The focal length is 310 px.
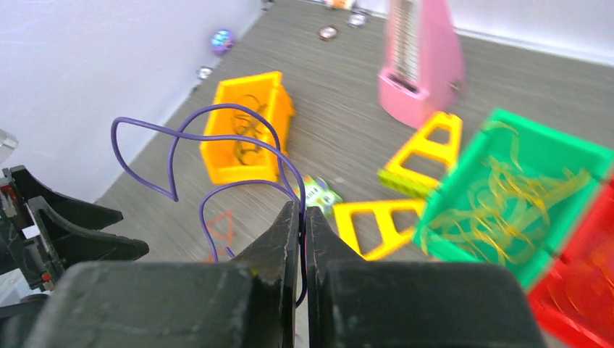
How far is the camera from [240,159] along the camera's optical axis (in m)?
0.566

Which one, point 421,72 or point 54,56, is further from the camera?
point 54,56

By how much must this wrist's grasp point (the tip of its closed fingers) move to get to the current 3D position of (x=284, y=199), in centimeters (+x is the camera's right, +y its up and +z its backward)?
(-3.5, -2.2, -35.2)

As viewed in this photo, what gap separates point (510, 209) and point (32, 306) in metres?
0.610

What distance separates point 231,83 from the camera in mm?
549

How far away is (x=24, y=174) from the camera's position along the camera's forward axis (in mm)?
328

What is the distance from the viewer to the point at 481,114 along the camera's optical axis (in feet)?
1.485

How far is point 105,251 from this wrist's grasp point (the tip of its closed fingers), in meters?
0.271

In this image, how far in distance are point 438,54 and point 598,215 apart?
241 mm

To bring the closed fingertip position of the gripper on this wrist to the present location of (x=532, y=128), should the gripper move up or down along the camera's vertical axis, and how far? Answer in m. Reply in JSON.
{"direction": "up", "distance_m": 0.068}

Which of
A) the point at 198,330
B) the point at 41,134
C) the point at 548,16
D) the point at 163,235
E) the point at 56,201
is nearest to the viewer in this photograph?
the point at 198,330

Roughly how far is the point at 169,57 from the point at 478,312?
2.633 ft

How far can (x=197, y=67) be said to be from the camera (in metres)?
0.765

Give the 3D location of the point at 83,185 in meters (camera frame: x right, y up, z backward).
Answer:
(-0.502, -0.024, -0.691)

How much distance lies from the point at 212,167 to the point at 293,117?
0.557 ft

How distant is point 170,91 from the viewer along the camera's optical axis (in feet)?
2.433

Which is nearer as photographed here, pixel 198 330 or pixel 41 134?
pixel 198 330

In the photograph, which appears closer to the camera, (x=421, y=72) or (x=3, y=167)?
(x=421, y=72)

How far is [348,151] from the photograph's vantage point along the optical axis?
50.0cm

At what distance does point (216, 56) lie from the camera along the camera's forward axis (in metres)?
0.784

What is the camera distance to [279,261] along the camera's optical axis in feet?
0.261

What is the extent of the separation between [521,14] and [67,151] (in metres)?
0.854

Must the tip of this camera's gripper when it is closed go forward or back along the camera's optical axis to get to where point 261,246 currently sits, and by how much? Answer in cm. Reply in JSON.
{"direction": "back", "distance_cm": 5.8}

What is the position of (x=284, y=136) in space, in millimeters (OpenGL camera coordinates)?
(-42, 66, -537)

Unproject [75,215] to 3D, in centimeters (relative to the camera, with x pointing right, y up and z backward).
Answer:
(-28.0, -4.9, -37.2)

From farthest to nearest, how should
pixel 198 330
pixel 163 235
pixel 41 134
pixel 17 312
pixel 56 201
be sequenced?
pixel 41 134 → pixel 163 235 → pixel 17 312 → pixel 56 201 → pixel 198 330

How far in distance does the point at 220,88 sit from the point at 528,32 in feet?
1.655
